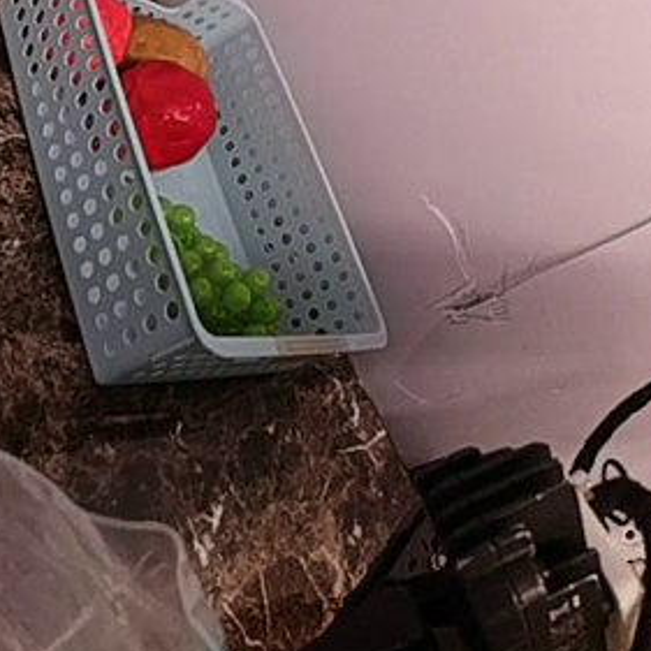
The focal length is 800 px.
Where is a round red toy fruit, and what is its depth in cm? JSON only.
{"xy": [172, 100], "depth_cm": 47.0}
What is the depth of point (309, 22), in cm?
68.7
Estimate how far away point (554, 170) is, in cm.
61.6
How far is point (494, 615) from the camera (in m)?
0.12
